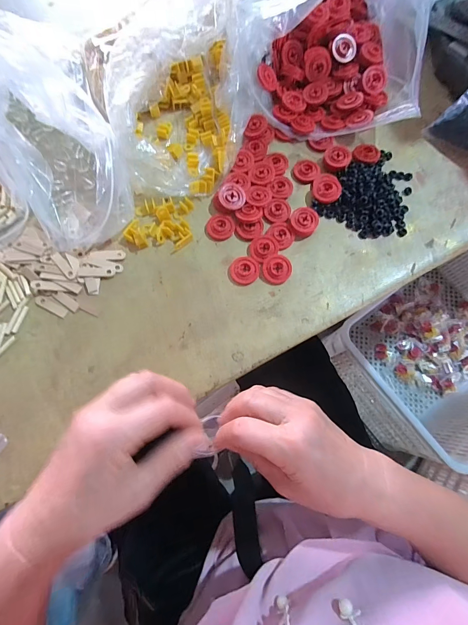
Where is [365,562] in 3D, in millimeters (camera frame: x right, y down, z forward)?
(113, 214, 267)

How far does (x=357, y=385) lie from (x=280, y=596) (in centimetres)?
68.6

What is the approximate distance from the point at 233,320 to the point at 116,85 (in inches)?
11.49

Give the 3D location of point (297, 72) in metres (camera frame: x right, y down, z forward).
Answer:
(0.082, -0.313, 0.406)

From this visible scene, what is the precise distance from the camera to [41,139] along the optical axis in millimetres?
403

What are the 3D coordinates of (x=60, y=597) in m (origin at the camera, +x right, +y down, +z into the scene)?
(-0.294, 0.483, 0.529)

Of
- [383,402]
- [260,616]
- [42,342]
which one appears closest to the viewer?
[260,616]

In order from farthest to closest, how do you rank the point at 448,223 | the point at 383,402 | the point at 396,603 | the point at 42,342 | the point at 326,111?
1. the point at 383,402
2. the point at 326,111
3. the point at 448,223
4. the point at 42,342
5. the point at 396,603

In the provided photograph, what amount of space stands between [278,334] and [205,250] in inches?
5.08

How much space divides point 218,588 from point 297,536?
100 millimetres

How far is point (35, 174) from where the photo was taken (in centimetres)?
36.0

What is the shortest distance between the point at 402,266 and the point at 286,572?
335 mm

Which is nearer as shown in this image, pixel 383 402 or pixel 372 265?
pixel 372 265

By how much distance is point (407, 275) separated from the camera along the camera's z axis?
35.6cm

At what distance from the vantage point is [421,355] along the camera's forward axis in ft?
3.44

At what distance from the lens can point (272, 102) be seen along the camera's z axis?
41.0 centimetres

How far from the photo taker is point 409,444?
2.677 feet

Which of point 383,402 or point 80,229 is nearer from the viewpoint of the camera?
point 80,229

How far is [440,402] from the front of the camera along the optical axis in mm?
1024

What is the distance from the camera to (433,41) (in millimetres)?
433

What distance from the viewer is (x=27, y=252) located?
0.35 metres

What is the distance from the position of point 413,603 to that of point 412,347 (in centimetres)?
95.5
